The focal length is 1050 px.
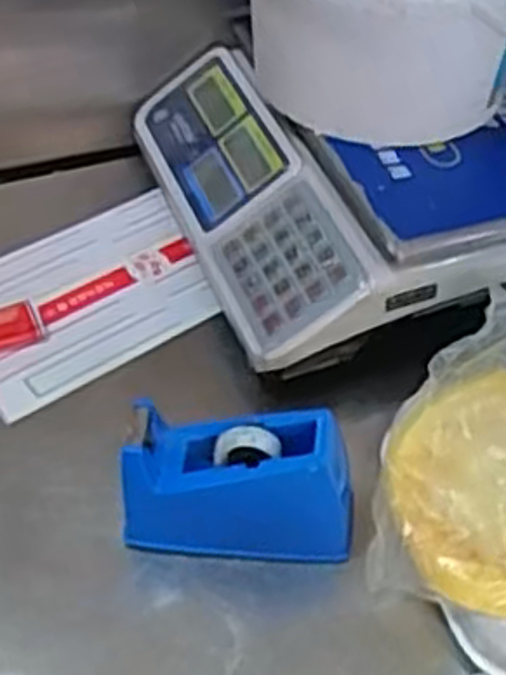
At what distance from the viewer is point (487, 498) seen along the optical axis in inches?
24.99

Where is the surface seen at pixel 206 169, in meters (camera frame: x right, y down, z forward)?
(-0.038, -0.137, 0.863)

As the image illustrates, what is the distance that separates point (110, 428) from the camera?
74.8cm

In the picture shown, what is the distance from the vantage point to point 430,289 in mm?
737

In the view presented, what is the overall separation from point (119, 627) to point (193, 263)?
31.9 centimetres

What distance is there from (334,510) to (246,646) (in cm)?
9.5

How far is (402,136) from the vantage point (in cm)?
77.6

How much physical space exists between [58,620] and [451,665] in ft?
0.77

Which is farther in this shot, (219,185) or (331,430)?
(219,185)

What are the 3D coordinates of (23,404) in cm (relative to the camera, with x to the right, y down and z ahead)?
(-16.0, 4.7, 76.2)

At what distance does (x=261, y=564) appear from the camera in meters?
0.67

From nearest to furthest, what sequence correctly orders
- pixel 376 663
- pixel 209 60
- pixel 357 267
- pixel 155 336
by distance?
pixel 376 663 < pixel 357 267 < pixel 155 336 < pixel 209 60

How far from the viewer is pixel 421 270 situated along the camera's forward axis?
0.72 meters

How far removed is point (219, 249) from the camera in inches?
31.20

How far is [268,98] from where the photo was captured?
2.696ft

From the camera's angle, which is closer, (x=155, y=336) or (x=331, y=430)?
(x=331, y=430)

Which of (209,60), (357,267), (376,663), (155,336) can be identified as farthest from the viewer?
(209,60)

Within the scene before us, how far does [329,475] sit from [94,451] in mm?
187

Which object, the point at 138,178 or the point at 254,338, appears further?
the point at 138,178

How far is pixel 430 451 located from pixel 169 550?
176 mm

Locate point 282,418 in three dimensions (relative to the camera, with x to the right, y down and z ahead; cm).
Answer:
(1.8, 4.9, 64.5)

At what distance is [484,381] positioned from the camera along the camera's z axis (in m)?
0.69

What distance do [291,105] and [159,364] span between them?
0.22 metres
